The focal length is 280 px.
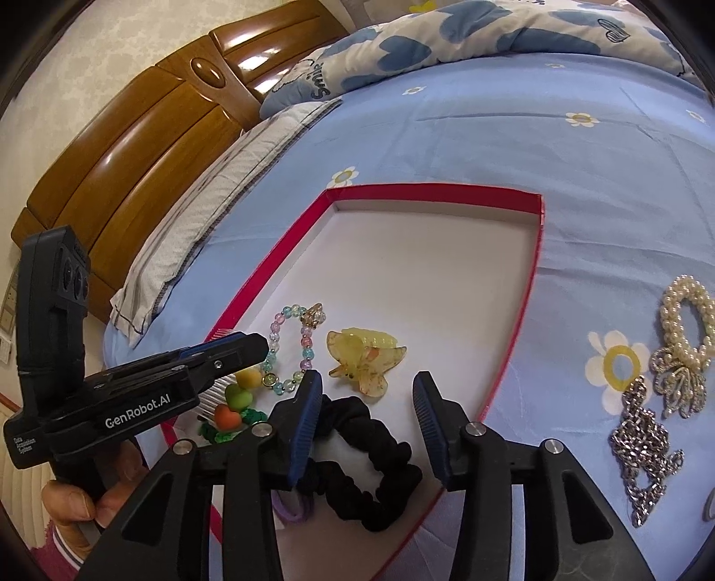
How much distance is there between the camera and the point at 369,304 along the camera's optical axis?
192 mm

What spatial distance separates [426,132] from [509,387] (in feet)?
1.048

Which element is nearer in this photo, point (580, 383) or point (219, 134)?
point (580, 383)

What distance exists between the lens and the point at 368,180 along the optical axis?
29.0 centimetres

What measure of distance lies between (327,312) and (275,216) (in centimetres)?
21.6

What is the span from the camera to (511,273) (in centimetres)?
15.5

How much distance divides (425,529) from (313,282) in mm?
201

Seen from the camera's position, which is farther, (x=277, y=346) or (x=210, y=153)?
(x=210, y=153)

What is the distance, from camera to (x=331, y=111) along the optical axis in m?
0.579

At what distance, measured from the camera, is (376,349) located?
140 mm

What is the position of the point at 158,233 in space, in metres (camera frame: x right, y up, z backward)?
(-0.544, 0.194, -0.566)

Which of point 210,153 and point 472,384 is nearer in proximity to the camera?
point 472,384

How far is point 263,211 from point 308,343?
0.281m

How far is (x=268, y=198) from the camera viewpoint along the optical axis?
0.407m

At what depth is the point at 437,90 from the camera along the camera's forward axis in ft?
1.246

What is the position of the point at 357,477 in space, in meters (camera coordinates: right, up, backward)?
(-0.003, -0.090, -0.126)

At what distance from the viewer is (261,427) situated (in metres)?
0.076

